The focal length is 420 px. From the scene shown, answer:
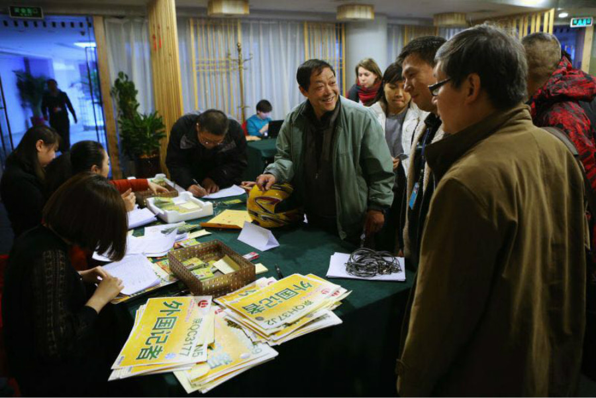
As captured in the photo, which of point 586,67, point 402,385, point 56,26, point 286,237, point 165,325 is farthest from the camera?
point 586,67

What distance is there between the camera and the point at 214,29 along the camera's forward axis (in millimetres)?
6883

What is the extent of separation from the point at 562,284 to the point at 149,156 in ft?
19.4

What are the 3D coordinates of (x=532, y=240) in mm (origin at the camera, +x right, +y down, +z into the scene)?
(536, 95, 953)

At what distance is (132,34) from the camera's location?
6262 millimetres

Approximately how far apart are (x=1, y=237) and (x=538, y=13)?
31.5 feet

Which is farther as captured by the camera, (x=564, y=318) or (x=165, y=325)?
(x=165, y=325)

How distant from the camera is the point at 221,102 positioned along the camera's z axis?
281 inches

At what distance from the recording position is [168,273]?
1.84 metres

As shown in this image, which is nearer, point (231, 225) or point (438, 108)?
point (438, 108)

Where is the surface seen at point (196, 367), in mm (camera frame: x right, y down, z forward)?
(-304, 503, 1246)

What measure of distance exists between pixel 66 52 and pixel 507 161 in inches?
276

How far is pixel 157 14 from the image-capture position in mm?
5191

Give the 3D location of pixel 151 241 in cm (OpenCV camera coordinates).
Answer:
(-78, 22, 222)

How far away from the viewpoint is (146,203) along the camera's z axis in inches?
111

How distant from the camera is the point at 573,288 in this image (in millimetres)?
1108

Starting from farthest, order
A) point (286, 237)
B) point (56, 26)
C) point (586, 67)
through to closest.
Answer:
point (586, 67)
point (56, 26)
point (286, 237)

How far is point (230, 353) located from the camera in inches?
51.4

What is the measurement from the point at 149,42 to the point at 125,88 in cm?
84

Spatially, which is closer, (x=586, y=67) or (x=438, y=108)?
(x=438, y=108)

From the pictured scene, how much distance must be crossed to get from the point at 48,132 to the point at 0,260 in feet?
3.73

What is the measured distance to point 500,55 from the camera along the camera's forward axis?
3.09ft

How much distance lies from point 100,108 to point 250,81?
2.50 m
